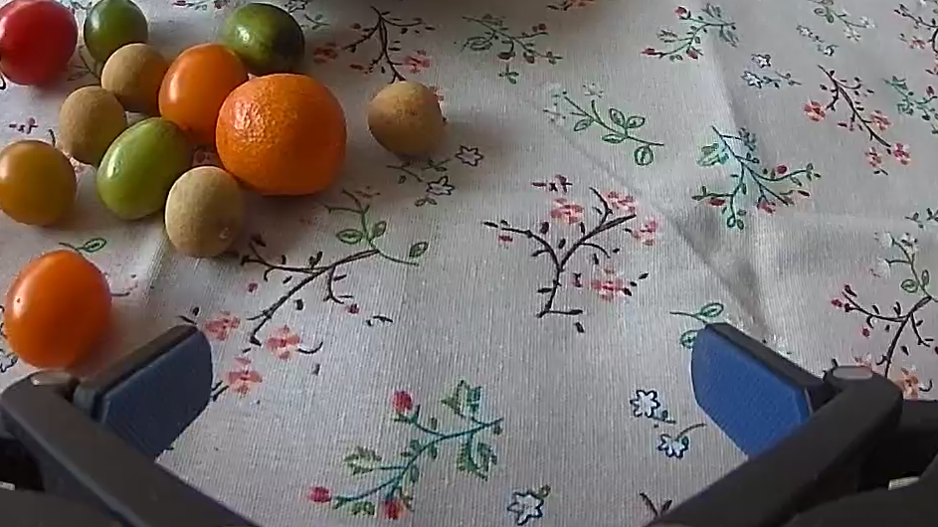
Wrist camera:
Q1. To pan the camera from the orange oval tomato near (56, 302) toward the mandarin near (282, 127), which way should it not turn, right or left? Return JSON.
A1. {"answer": "left"}

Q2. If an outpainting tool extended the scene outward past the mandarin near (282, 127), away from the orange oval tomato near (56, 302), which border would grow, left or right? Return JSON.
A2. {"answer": "right"}

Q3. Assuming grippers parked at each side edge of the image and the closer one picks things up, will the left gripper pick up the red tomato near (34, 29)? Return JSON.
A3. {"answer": "yes"}

